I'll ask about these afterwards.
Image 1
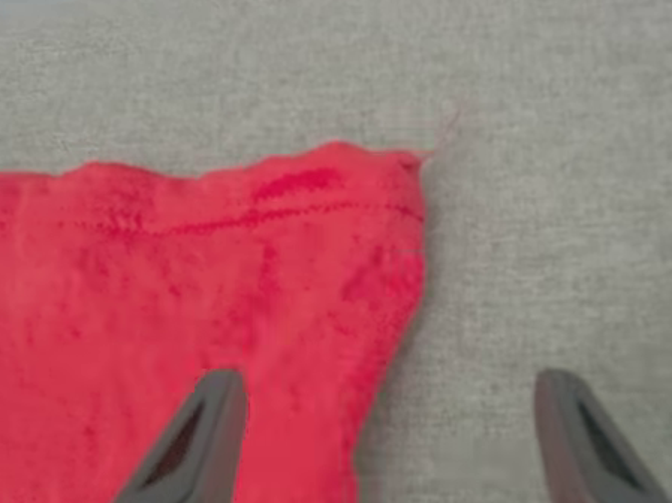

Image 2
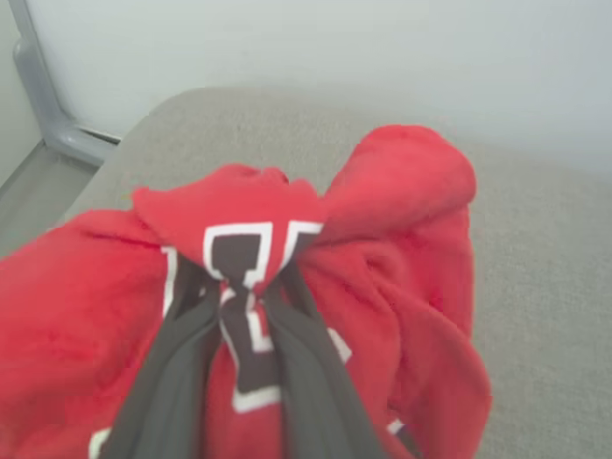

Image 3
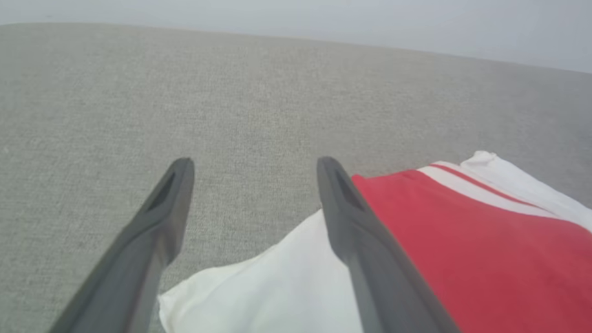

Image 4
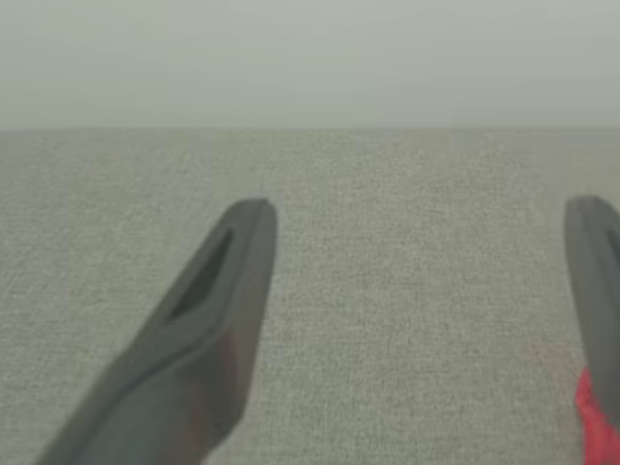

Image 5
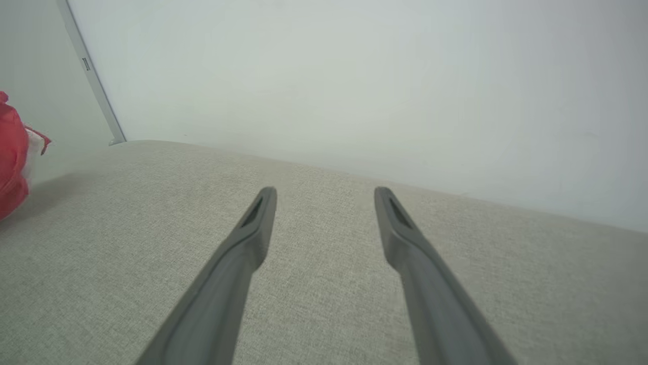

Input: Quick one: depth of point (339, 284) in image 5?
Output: That's 0.216 m.
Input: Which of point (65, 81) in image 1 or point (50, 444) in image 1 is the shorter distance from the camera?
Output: It's point (50, 444) in image 1.
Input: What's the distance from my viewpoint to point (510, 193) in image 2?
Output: I'd estimate 0.376 m.
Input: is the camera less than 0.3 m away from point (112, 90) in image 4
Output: no
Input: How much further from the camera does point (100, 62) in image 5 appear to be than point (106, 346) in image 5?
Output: Close to 0.567 m.
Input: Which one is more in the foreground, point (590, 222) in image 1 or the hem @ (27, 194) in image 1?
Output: Point (590, 222) in image 1 is in front.
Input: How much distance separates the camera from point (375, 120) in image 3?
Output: The camera is 0.295 m from point (375, 120) in image 3.
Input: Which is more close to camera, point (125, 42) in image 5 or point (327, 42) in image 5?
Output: Point (327, 42) in image 5 is in front.
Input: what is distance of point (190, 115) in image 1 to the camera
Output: The depth is 0.224 m.
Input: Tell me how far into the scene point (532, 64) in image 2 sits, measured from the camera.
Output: Looks like 0.468 m.
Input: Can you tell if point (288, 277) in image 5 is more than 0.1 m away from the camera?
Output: yes
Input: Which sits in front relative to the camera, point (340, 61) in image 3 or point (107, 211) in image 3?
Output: Point (107, 211) in image 3 is nearer.
